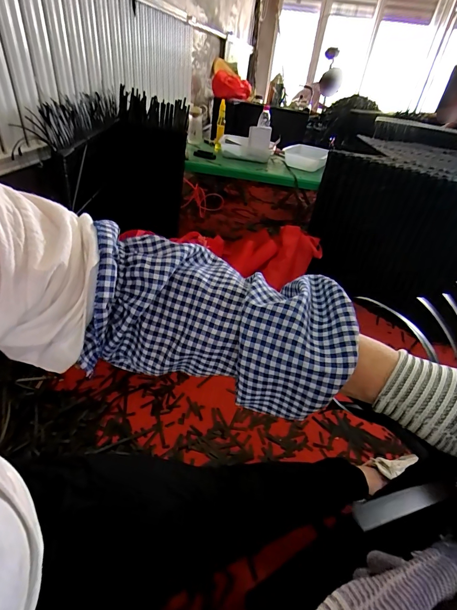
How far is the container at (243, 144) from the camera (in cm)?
158.7
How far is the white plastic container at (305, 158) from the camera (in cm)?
157.5
